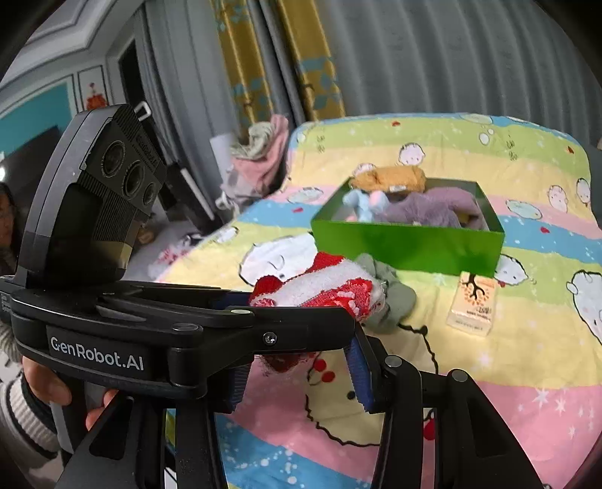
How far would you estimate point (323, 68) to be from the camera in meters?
0.825

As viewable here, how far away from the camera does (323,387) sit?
190 millimetres

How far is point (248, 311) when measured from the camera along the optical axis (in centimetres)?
7.8

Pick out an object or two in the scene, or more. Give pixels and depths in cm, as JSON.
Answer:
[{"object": "box", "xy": [406, 245], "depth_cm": 27.3}]

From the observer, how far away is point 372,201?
30.7 cm

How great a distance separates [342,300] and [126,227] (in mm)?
121

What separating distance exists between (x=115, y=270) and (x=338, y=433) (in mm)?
193

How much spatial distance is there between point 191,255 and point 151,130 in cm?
114.3

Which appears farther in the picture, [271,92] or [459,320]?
[271,92]

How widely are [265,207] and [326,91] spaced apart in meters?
0.751

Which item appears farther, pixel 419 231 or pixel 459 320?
pixel 419 231

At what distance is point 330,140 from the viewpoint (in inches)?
24.88

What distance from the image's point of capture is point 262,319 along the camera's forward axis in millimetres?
77

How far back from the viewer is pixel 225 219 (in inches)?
57.88

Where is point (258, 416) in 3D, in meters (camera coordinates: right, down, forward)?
(-0.036, 0.142, 0.170)

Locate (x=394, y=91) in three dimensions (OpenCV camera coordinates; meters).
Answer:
(0.409, -0.708, 0.743)

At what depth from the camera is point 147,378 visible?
0.123 feet

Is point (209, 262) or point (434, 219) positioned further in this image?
point (209, 262)
